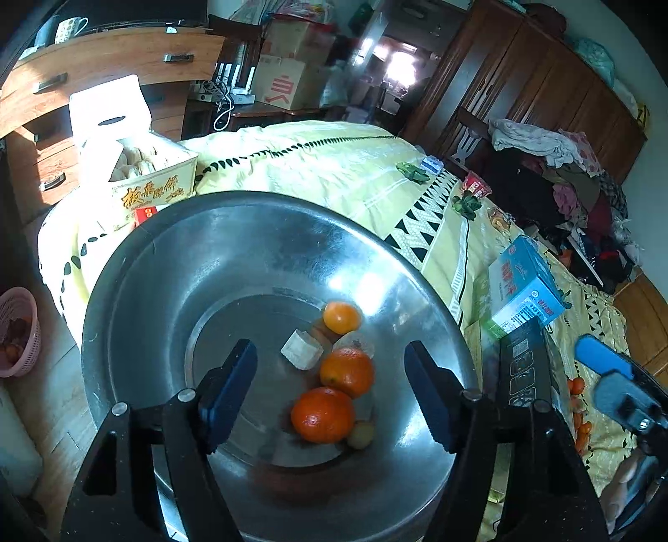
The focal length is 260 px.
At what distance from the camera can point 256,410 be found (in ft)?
0.568

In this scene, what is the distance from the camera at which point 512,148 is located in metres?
1.195

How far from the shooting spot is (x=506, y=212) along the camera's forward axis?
1.335 meters

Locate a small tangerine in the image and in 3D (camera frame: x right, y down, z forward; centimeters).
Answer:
(342, 317), at (0.9, 3.9, 25.1)

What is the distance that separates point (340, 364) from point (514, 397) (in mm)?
212

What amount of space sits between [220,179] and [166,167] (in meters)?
0.118

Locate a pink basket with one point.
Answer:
(17, 329)

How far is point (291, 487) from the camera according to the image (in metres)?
0.132

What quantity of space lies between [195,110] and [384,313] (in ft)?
3.969

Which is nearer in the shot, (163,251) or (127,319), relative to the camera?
(127,319)

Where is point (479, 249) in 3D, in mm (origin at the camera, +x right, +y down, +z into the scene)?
(397, -77, 616)

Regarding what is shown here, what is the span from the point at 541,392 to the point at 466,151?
203.0cm

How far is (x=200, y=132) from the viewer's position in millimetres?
1012

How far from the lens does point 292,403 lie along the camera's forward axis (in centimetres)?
19.0

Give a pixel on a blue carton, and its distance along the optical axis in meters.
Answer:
[522, 288], 0.298 meters

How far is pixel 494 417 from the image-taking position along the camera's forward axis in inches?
2.34

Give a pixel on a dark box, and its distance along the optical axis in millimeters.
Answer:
(526, 367), 235 millimeters

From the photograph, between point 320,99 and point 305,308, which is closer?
point 305,308

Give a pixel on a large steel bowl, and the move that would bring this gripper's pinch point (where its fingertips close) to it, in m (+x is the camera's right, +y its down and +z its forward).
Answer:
(175, 267), offset (-0.116, -0.043, 0.033)

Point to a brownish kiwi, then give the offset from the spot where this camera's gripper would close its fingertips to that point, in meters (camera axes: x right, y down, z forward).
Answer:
(360, 434), offset (0.022, 0.090, 0.047)

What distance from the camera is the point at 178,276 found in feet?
0.549

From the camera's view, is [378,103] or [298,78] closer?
[298,78]

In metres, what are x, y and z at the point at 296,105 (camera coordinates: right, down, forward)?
(-0.230, -1.072, 1.317)
